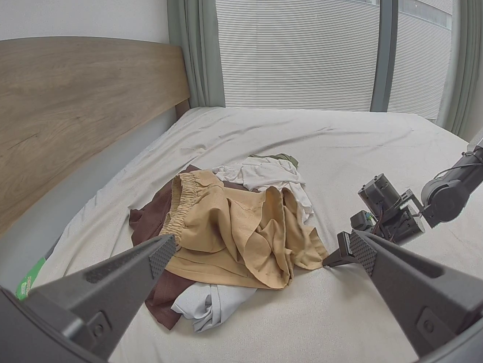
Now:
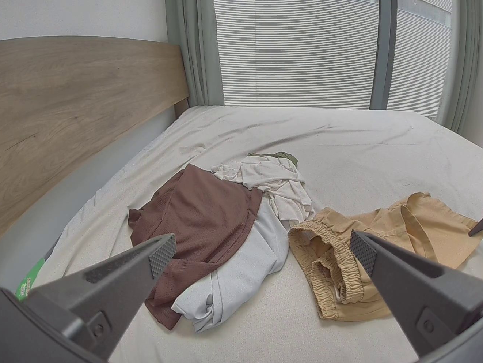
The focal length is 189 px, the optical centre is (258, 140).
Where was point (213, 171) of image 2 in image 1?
[214, 172]
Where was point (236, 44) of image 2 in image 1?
[237, 46]
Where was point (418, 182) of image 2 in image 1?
[418, 184]
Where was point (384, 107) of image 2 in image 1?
[385, 109]
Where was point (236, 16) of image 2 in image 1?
[238, 17]
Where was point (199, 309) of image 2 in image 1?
[198, 309]
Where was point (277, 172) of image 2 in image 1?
[277, 174]
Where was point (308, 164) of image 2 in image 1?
[309, 165]
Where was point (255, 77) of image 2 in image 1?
[256, 78]
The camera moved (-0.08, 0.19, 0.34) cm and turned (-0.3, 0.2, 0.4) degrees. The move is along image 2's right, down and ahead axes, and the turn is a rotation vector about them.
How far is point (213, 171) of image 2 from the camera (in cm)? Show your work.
In image 1: (214, 172)
Lens distortion: small
With the camera's turn undone = (214, 172) rotated by (0.3, -0.2, -0.4) degrees = (214, 171)
Shift in x = 214 − 213 = 1 px, too small to triangulate
Depth by eye ≈ 58.3 cm
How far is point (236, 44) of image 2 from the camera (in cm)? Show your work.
In image 1: (237, 46)
Lens distortion: too large to triangulate
Depth by eye ≈ 136.4 cm
